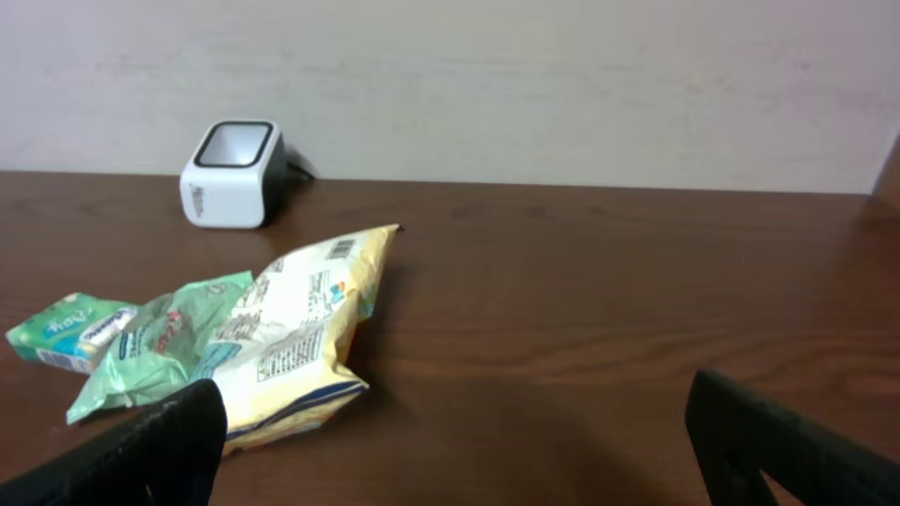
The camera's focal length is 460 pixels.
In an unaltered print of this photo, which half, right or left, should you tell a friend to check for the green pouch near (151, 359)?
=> left
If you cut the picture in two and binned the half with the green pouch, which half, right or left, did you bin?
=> left
